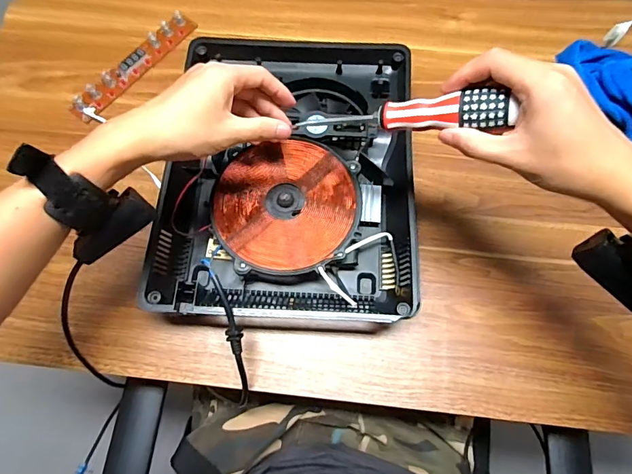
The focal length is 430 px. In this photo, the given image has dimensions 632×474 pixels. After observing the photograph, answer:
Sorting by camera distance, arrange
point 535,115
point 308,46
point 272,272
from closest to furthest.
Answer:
1. point 535,115
2. point 272,272
3. point 308,46

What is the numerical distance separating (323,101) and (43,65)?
40.6cm

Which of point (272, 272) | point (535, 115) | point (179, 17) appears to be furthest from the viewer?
point (179, 17)

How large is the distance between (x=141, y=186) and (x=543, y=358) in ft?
1.634

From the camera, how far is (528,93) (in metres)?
0.294

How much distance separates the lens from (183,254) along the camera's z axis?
479 mm

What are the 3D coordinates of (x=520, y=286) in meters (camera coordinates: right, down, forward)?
(0.225, 0.054, 0.474)

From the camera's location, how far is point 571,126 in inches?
11.39

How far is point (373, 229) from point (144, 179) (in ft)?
0.952

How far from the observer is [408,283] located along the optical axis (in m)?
0.434

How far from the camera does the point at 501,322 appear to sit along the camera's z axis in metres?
0.469

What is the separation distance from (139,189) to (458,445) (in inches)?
21.13

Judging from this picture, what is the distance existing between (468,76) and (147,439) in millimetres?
516

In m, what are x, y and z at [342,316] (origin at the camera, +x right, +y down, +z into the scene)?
(0.025, 0.077, 0.414)

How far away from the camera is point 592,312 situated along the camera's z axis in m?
0.470

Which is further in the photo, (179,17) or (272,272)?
(179,17)

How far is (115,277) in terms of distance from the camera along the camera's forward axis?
0.490 m

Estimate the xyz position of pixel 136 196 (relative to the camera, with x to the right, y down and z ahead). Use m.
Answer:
(-0.154, -0.035, 0.369)

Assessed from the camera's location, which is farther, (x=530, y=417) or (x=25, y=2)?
(x=25, y=2)

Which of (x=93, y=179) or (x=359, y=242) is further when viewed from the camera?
(x=359, y=242)

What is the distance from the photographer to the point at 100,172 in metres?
0.313

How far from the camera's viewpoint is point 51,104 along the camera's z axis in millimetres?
579

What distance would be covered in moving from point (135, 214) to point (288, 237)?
151mm
